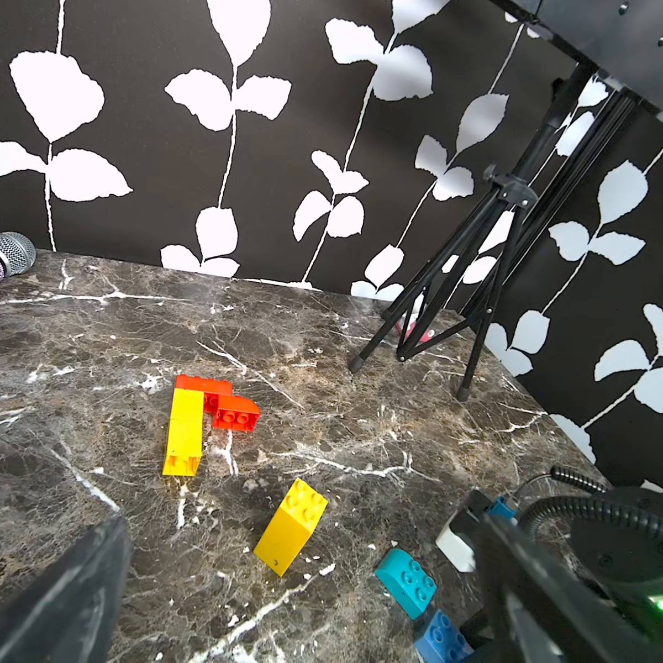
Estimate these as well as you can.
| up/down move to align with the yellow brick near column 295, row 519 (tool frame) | Down: 17.2 centimetres. |
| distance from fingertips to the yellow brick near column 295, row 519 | 21.7 centimetres. |
